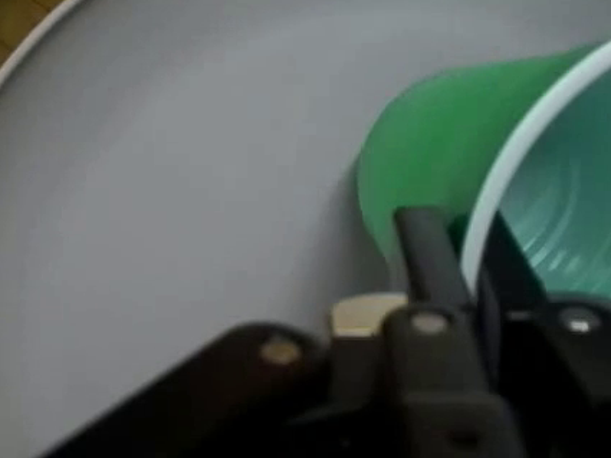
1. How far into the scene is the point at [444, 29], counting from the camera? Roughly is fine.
Close to 28 centimeters.
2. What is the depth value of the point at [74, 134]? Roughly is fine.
I'd estimate 28 centimeters.
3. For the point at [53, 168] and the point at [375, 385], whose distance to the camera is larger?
The point at [53, 168] is deeper.
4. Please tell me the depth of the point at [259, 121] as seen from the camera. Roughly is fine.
Roughly 29 centimeters.
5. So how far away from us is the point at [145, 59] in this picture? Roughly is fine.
It's roughly 28 centimeters from the lens.
